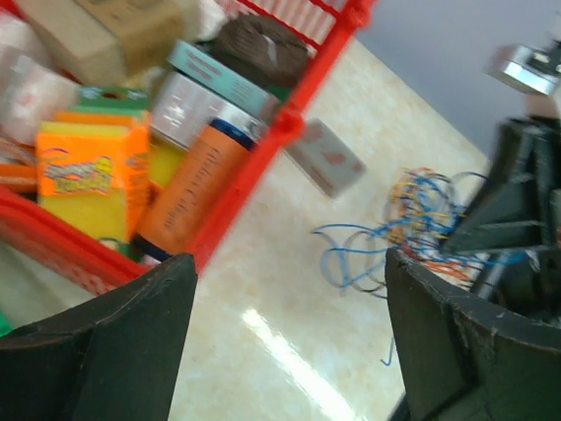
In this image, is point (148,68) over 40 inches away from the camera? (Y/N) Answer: N.
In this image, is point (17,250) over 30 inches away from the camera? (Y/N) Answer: N.
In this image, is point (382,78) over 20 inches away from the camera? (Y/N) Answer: Y.
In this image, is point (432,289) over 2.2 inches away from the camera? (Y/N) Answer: Y.
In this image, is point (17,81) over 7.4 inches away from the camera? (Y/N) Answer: Y.
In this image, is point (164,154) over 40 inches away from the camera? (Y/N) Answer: N.
